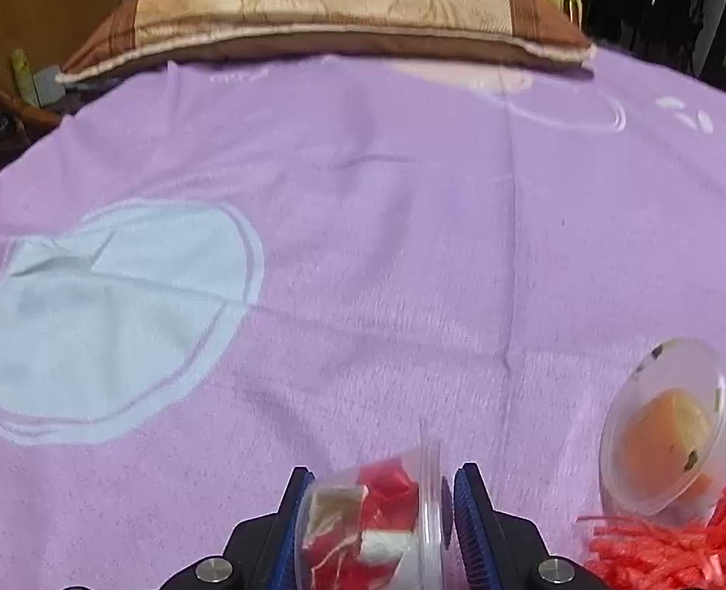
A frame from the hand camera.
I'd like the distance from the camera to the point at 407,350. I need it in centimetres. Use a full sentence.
The distance between the lens and the point at 407,350 is 17.0 centimetres.
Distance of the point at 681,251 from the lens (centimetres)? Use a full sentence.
From the lens, the point at 681,251 is about 22.3 centimetres away.
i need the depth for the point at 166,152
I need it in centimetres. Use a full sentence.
From the viewpoint of this photo, the point at 166,152 is 29.0 centimetres away.
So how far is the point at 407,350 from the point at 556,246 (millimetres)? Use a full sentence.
The straight-line distance between the point at 407,350 and the point at 556,246 is 102 millimetres.
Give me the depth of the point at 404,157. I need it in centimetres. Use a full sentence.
Seen from the camera, the point at 404,157 lies at a depth of 27.6 centimetres.
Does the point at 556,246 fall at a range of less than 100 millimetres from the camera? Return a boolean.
false
